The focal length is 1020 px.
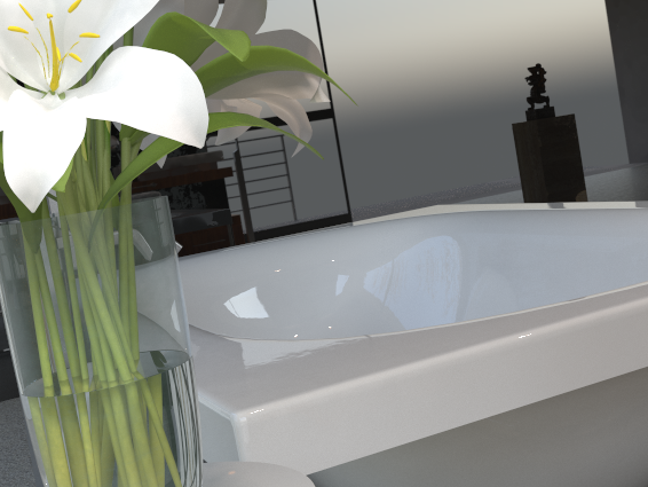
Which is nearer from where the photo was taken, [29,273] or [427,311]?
[29,273]

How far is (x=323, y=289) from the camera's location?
2.96 metres

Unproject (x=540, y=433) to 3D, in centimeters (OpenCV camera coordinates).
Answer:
(32, 28, 149)

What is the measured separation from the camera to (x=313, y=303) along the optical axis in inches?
116

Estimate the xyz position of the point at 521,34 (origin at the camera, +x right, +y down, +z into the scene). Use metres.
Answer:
(0.96, -1.01, 4.82)

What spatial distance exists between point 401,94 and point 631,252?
254 cm

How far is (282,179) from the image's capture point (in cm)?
438

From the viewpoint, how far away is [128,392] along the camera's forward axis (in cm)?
78

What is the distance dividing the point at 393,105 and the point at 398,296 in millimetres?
1815

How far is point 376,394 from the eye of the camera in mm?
1116

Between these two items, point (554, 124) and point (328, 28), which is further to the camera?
point (554, 124)

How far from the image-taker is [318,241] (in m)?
3.02

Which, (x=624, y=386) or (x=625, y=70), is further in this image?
(x=625, y=70)

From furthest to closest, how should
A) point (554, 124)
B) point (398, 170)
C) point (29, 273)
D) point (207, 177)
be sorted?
point (554, 124) → point (398, 170) → point (207, 177) → point (29, 273)

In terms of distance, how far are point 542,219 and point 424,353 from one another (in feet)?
4.68

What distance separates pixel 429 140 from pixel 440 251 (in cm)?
184

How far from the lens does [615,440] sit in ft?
5.05

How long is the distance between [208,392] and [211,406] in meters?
0.04

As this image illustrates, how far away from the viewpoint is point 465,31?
4.70 m

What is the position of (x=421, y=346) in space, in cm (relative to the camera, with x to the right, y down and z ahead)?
(12, 12, 122)

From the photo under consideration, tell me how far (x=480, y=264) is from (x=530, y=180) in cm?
223

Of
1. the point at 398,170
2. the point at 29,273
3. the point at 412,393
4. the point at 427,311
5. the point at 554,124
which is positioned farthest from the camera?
the point at 554,124

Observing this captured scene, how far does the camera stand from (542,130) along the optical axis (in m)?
4.88
